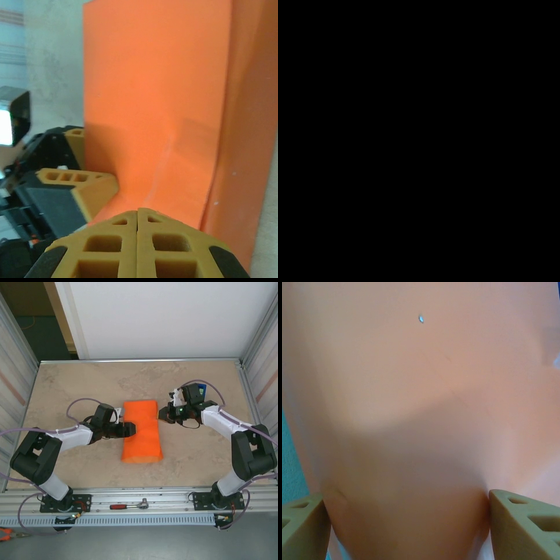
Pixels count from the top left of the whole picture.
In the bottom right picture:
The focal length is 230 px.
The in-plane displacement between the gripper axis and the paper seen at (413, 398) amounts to 0.2 centimetres right and 4.6 centimetres up.
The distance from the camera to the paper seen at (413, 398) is 7.5 centimetres.
